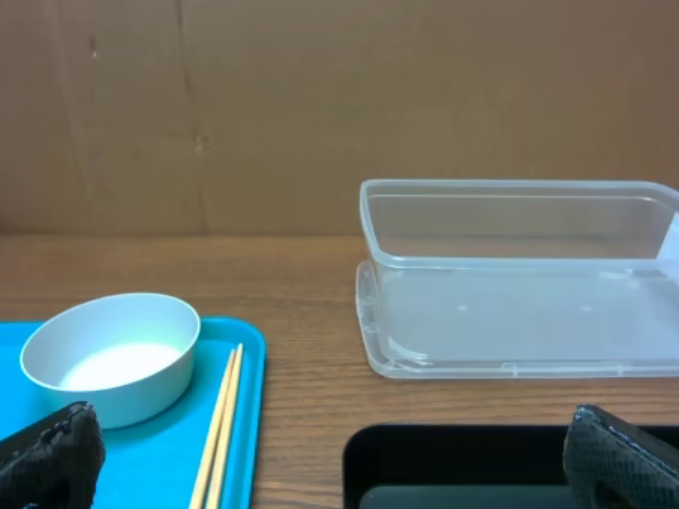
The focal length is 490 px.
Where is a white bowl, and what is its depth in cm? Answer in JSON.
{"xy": [107, 355], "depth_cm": 39.5}
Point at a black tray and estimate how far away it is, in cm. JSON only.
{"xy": [427, 472], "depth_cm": 28.7}
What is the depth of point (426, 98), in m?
0.561
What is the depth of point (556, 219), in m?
0.510
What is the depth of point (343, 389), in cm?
37.5
